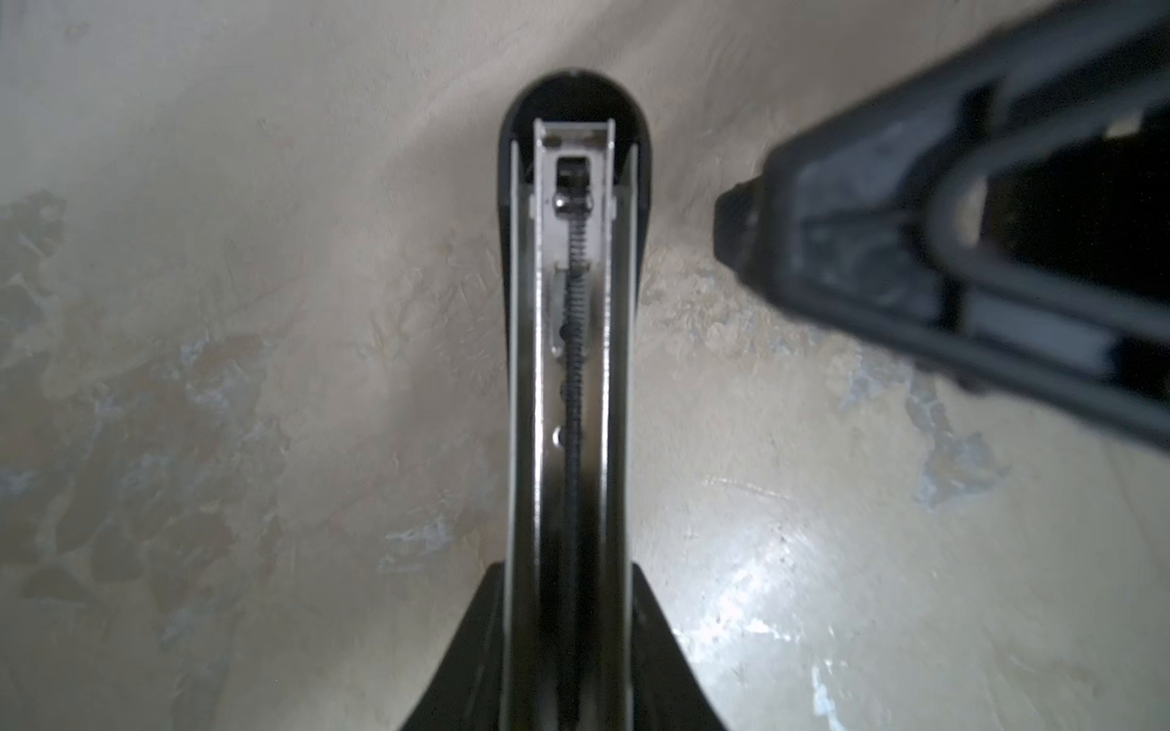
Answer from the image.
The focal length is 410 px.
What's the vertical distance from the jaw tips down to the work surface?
1.4 in.
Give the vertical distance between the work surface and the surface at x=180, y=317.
0.0 in.
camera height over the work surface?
5.3 in.
